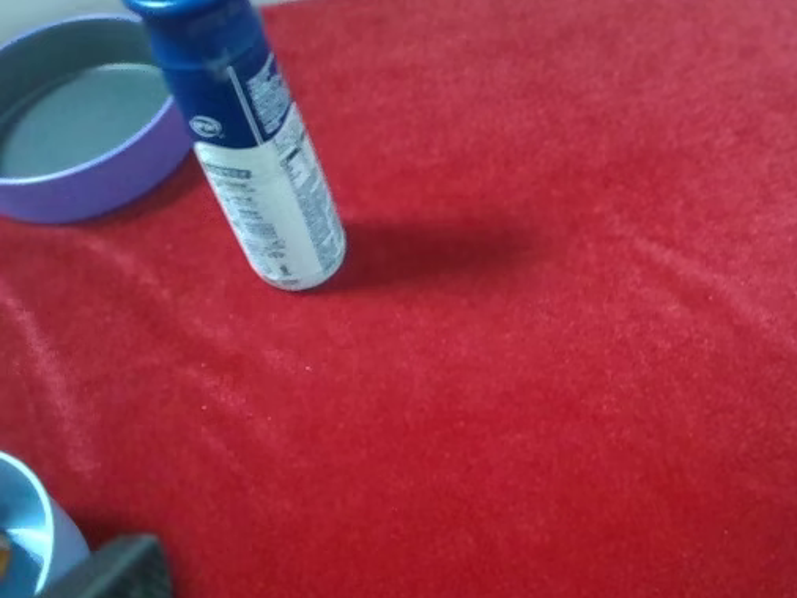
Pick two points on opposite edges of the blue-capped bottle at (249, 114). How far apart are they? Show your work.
Physical span: about 4.6 cm
Edges: (194, 140), (291, 95)
Span in pixels = sqrt((291 - 194)^2 + (140 - 95)^2) = 107 px
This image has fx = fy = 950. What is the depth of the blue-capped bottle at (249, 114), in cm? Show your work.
Distance from the camera = focal length * physical span / span in pixels = 950 * 4.6 / 107 = 40.8 cm
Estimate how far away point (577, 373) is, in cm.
44.8
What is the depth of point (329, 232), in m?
0.48
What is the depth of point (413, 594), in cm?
39.5
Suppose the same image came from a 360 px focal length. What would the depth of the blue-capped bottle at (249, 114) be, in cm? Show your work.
Distance from the camera = focal length * physical span / span in pixels = 360 * 4.6 / 107 = 15.5 cm
